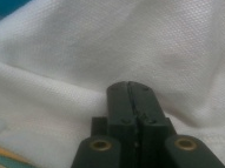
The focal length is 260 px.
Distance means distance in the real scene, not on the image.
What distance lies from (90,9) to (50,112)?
4.7cm

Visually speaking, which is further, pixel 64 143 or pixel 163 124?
pixel 64 143

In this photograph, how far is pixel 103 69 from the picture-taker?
11.3 centimetres

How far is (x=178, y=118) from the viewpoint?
11.8cm

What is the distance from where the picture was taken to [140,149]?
81 millimetres

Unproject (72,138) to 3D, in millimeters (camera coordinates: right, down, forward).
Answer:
(-18, 24, 111)

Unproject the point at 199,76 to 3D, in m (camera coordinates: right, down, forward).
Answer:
(0.035, -0.003, 0.105)

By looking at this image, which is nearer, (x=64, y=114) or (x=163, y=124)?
(x=163, y=124)

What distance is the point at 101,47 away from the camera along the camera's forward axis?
0.340ft

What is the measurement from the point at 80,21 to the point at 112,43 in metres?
0.016

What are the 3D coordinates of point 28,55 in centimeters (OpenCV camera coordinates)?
(-3.4, -1.2, 10.4)

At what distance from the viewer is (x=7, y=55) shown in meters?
0.104

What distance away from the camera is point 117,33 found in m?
0.099

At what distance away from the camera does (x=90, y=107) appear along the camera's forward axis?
4.29 inches

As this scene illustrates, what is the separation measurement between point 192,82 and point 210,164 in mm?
48

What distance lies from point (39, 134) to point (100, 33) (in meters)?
0.052

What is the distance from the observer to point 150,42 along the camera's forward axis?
0.101 m

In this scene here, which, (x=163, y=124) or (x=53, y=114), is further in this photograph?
(x=53, y=114)

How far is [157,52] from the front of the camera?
0.336 ft

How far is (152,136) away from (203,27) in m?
0.045

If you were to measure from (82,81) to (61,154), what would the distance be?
33 millimetres
